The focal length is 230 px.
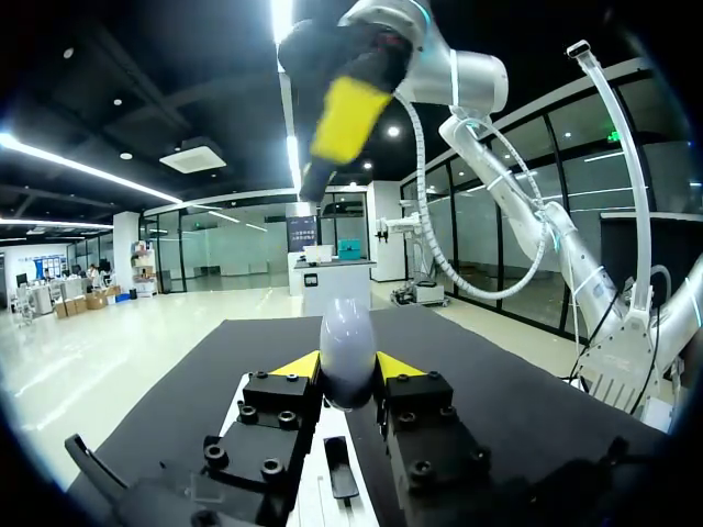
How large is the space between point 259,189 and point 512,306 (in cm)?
523.9

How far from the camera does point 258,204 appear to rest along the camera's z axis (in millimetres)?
4653

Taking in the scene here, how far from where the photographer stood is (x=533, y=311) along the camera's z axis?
193.8cm

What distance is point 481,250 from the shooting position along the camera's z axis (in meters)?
2.798

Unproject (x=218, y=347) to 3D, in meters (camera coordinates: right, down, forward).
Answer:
(-0.333, 0.195, 0.469)

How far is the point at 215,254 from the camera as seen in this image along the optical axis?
4529 millimetres

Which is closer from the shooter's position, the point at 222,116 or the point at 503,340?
the point at 503,340

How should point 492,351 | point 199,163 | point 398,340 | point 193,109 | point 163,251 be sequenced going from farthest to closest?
point 163,251 > point 199,163 > point 193,109 > point 398,340 > point 492,351

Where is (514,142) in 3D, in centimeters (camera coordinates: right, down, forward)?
(187.0, -146.6, 193.4)

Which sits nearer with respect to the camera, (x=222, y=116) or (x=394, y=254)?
(x=222, y=116)

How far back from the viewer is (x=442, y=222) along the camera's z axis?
3604 millimetres

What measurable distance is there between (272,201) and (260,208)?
0.305m

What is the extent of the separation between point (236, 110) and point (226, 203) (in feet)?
9.433

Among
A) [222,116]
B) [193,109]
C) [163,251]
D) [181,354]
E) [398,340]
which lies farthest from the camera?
[163,251]

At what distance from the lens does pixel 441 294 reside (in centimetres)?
289.7

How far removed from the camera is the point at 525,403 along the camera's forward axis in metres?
0.208

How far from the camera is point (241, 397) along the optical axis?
279 mm

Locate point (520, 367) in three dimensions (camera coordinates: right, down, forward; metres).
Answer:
(0.288, 0.174, 0.300)

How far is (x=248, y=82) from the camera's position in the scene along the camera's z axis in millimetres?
1690

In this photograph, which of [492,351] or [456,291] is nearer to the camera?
[492,351]

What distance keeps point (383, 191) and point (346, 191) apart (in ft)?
2.655

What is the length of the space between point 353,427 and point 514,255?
278.2 centimetres

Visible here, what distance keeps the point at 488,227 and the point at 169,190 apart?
5.987 metres
